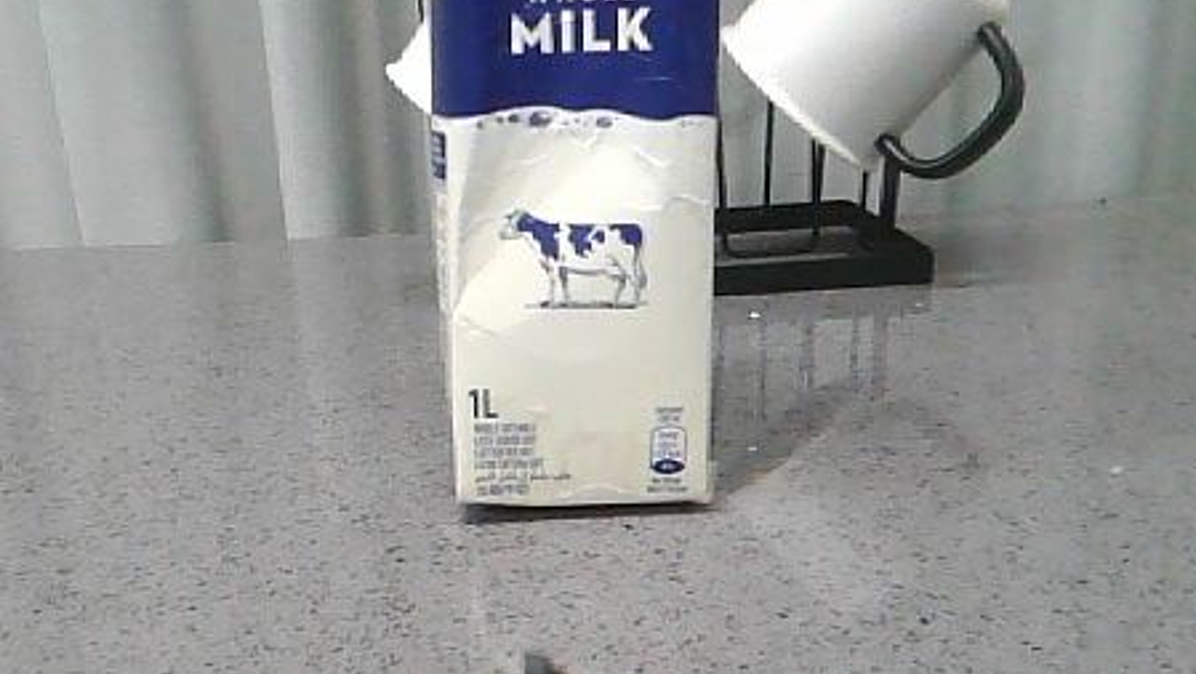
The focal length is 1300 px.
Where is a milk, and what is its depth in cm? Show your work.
Pixel: (579, 219)
Edge pixels: (435, 202), (712, 202)
Apparent span = 712 − 435 = 277 px
Real span ≈ 7.3 cm
Distance = focal length × real span ÷ apparent span = 1300 × 7.3 ÷ 277 = 34.3 cm
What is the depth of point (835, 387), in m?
0.48
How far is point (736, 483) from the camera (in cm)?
40.1
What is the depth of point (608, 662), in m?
0.31
